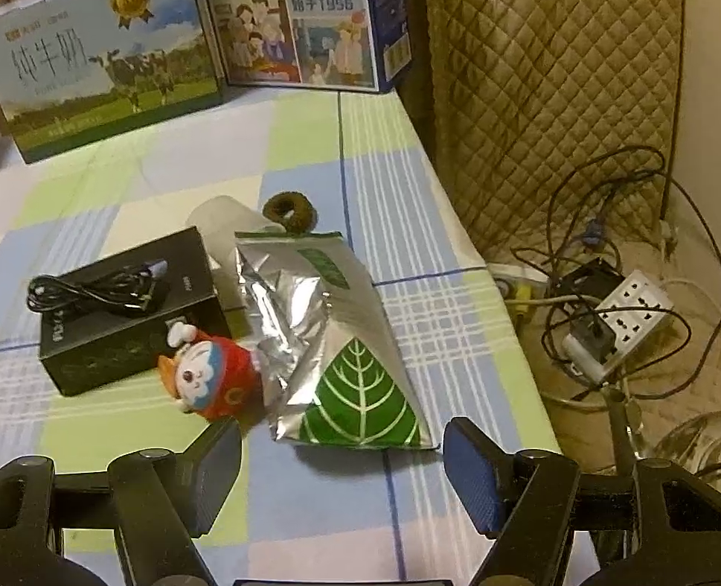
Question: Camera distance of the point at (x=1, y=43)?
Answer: Somewhere near 0.504 meters.

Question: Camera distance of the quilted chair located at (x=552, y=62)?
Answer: Somewhere near 0.691 meters.

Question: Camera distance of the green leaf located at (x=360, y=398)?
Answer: Somewhere near 0.286 meters.

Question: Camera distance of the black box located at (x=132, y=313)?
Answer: Somewhere near 0.334 meters.

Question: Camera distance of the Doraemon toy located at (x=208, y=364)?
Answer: Somewhere near 0.295 meters.

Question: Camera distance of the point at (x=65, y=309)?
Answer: Somewhere near 0.343 meters.

